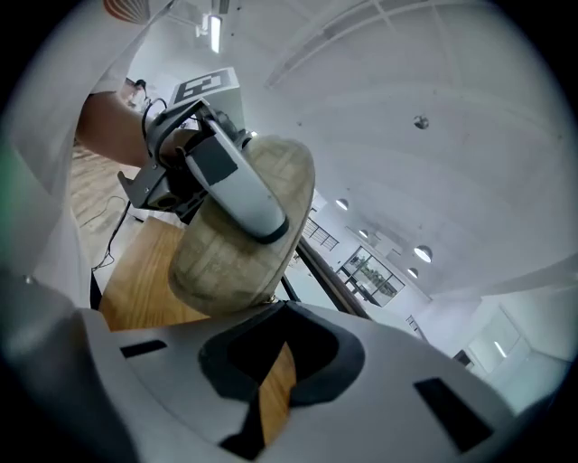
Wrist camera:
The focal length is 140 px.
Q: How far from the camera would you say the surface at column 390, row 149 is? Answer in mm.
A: 2366mm.
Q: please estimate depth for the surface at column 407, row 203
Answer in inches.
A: 125.9in.
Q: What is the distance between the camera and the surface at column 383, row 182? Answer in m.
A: 3.397m.
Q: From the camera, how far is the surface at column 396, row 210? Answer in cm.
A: 387.0cm.
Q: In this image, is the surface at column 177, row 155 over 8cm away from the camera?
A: Yes.
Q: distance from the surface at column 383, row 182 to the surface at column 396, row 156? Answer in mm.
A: 1071mm.
